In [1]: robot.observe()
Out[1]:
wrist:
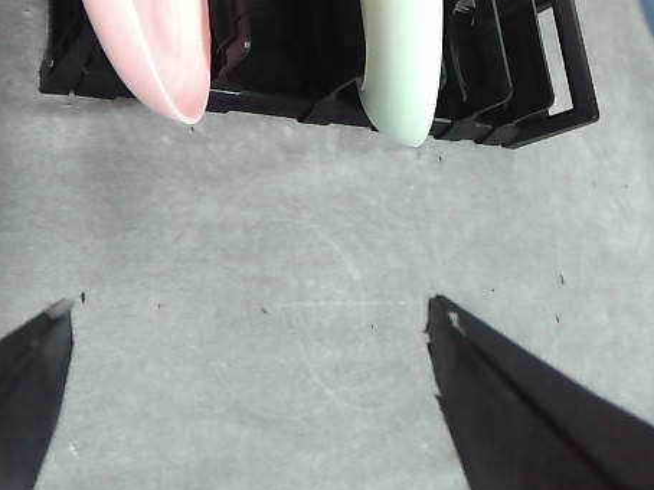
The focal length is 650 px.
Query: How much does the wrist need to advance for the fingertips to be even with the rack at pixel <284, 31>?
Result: 13.6 inches.
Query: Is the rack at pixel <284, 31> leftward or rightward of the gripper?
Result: Right.
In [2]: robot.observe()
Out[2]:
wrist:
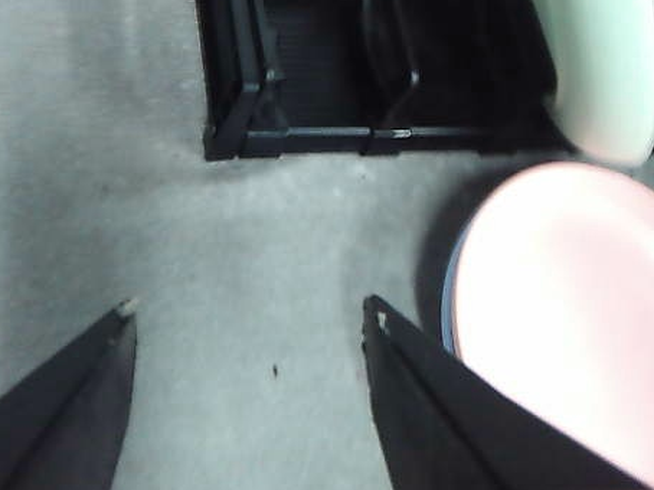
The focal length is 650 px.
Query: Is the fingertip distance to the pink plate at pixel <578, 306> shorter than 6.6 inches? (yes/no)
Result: No.
